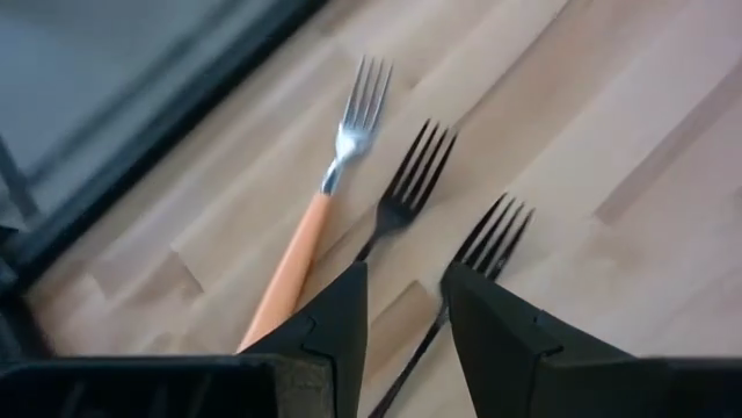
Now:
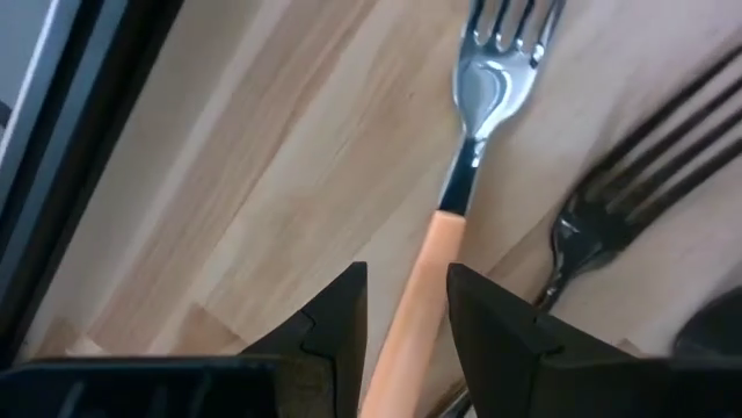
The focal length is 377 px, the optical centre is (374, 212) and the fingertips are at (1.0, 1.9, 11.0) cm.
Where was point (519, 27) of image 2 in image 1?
[366, 121]
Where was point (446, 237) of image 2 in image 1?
[320, 207]
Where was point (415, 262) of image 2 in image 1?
[301, 221]
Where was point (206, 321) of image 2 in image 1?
[176, 262]
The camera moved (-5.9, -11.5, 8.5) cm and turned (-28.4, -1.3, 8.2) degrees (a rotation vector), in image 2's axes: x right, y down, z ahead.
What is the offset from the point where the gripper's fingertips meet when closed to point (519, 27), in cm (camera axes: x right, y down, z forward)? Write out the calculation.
In image 1: (366, 121)
Lens distortion: small
Corrected for the turn = (366, 121) rotated by (28.4, 1.3, -8.2) degrees = (340, -124)
Disparity in x = 340 - 519 = -179 px
Pixels from centre = 340 - 374 = -34 px
Depth = (focal length * move right - pixels from centre * move ahead) / disparity = (377 * (-5.9) - (-34) * 8.5) / (-179) = (-2224.3 - (-289)) / (-179) = -1935.3 / (-179) = 10.8 cm
Right of the camera = (x - centre x) * depth / focal length = (519 - 374) * 10.8 / 377 = 4.2 cm
Down from the camera = (y - centre y) * depth / focal length = (27 - 212) * 10.8 / 377 = -5.3 cm
From the fingertips = (right, down, depth) - fingertips = (4.2, -5.3, 10.8) - (1.0, 1.9, 11.0) = (3.2, -7.2, -0.2) cm
Would closing now pinch that exact spot? no
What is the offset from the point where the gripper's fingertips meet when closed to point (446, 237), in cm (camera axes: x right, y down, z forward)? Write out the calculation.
In image 1: (320, 207)
Lens distortion: small
Corrected for the turn = (320, 207) rotated by (28.4, 1.3, -8.2) degrees = (307, 12)
Disparity in y = 12 - 237 = -225 px
Pixels from centre = 12 - 212 = -200 px
Depth = (focal length * move down - pixels from centre * move ahead) / disparity = (377 * (-11.5) - (-200) * 8.5) / (-225) = (-4335.5 - (-1700)) / (-225) = -2635.5 / (-225) = 11.7 cm
Right of the camera = (x - centre x) * depth / focal length = (446 - 374) * 11.7 / 377 = 2.2 cm
Down from the camera = (y - centre y) * depth / focal length = (237 - 212) * 11.7 / 377 = 0.8 cm
From the fingertips = (right, down, depth) - fingertips = (2.2, 0.8, 11.7) - (1.0, 1.9, 11.0) = (1.2, -1.1, 0.7) cm
Would closing now pinch that exact spot? maybe
